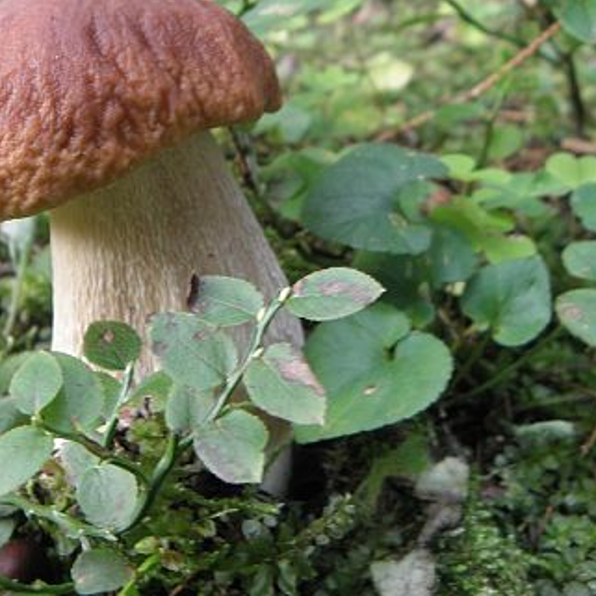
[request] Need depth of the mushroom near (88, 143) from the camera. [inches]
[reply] 11.7
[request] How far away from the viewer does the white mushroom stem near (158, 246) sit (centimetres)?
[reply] 33.7
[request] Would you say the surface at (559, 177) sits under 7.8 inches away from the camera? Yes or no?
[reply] No.
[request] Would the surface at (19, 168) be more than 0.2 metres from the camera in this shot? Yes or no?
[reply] Yes.
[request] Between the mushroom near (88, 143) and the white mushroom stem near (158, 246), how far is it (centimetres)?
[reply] 5.0
